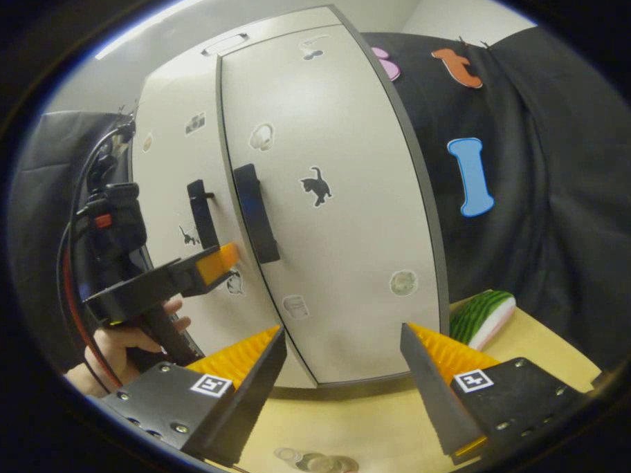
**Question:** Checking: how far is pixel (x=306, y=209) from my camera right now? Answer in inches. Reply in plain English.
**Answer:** The z-distance from the camera to pixel (x=306, y=209) is 11.5in.

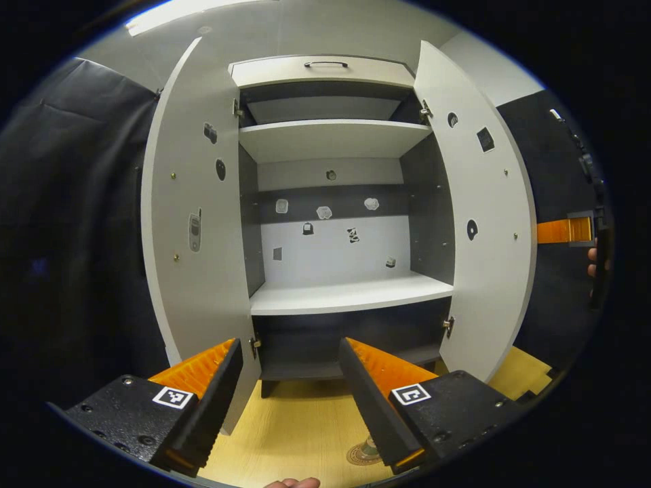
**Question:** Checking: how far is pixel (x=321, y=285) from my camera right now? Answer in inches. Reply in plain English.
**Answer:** The z-distance from the camera to pixel (x=321, y=285) is 23.5in.

